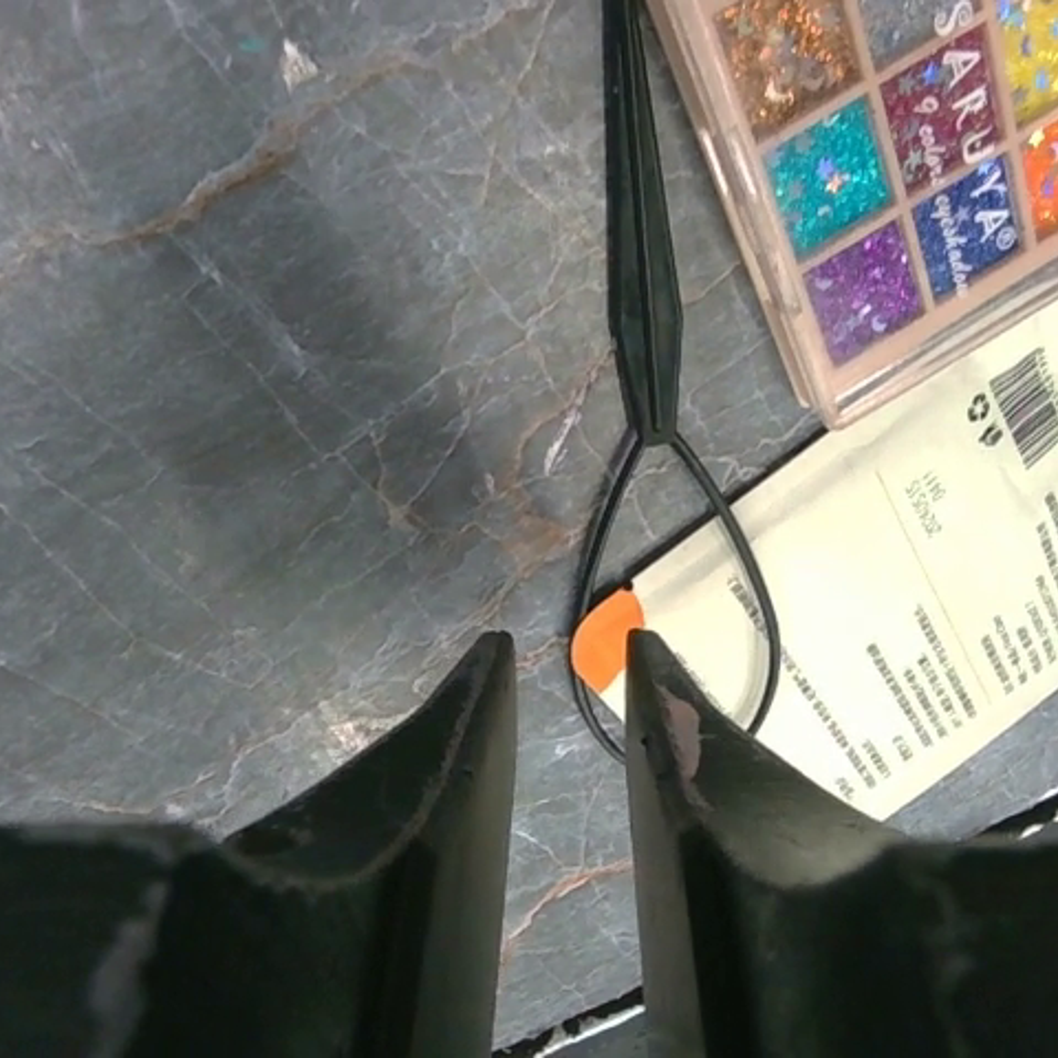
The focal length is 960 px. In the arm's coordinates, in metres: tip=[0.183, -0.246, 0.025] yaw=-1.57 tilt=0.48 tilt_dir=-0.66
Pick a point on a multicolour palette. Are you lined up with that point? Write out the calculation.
Multicolour palette: pixel (951, 142)
Going straight down, the gripper lands at: (536, 595)
Gap right in the image ≈ 0.062 m
Gap up in the image ≈ 0.071 m
Image right, in the arm's axes = (cos(yaw), sin(yaw)) = (cos(-1.57), sin(-1.57)) = (0.001, -1.000)
Image up, in the arm's axes = (-sin(yaw), cos(yaw)) = (1.000, 0.001)
Move = gap right × image right + gap up × image up = 0.062 × (0.001, -1.000) + 0.071 × (1.000, 0.001) = (0.071, -0.062) m
Target = tip + move = (0.183, -0.246) + (0.071, -0.062) = (0.254, -0.308) m
Length of the move = √(0.071² + (-0.062)²) = 0.094 m
Lined up (within 0.02 m)? 0.094 ≥ 0.02, so no
